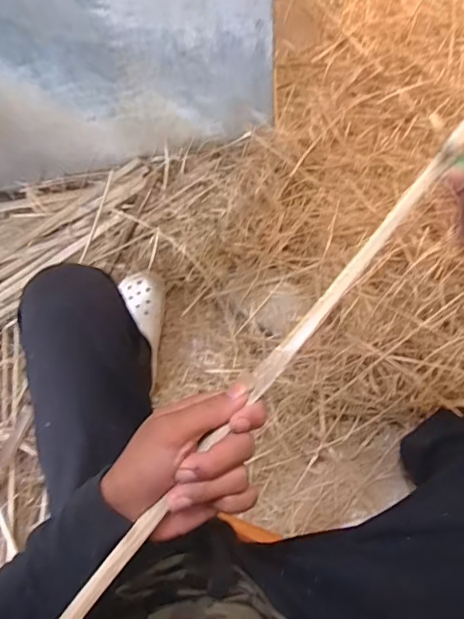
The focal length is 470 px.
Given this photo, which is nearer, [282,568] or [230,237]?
[282,568]

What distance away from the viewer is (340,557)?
18.70 inches

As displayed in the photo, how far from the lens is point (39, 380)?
47.3 cm

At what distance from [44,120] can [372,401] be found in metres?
0.768

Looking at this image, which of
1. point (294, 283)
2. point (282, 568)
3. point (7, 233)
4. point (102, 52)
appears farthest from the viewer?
point (7, 233)

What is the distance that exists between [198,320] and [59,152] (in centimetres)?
43.1

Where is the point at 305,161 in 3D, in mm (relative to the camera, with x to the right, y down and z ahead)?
(142, -279, 896)

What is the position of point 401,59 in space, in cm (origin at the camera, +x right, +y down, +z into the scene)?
(37.6, -55.0, 103.3)

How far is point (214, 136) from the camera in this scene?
3.201 feet

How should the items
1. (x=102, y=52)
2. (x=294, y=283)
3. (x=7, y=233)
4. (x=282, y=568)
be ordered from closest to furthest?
1. (x=282, y=568)
2. (x=102, y=52)
3. (x=294, y=283)
4. (x=7, y=233)

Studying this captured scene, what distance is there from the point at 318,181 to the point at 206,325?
0.352 m

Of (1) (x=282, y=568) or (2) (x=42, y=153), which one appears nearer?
(1) (x=282, y=568)

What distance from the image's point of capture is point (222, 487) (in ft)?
0.985

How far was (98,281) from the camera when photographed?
20.57 inches

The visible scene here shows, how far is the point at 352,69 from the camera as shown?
1.027 m

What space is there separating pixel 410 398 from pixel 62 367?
0.552 meters

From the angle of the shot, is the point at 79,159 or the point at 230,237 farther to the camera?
the point at 79,159

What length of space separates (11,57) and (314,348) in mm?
660

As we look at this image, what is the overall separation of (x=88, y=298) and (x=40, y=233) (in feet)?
1.736

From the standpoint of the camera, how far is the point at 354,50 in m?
1.075

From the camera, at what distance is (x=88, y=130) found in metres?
0.928

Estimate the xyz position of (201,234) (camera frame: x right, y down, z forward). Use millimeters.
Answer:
(-59, -147, 945)

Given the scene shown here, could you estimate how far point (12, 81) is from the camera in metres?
0.775
